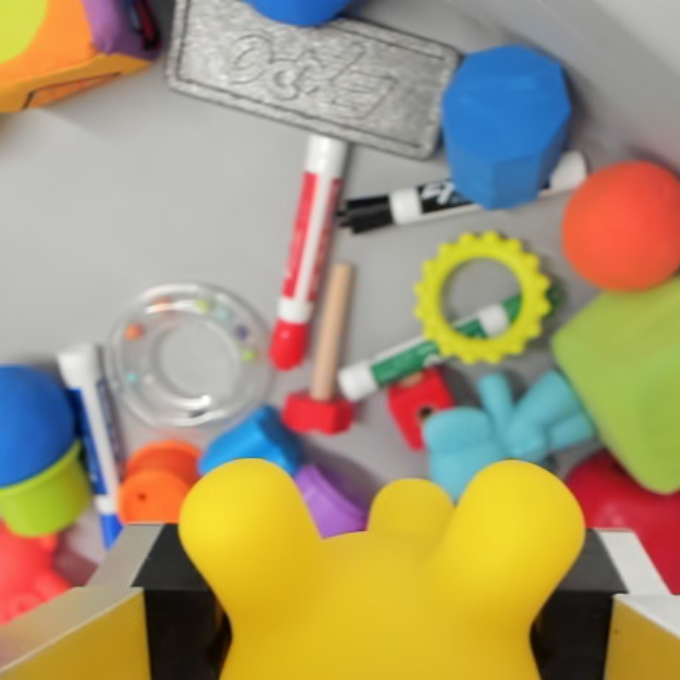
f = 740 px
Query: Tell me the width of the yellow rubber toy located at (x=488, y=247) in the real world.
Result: roughly 6.5 centimetres
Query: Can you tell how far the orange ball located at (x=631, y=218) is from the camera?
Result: roughly 32.7 centimetres
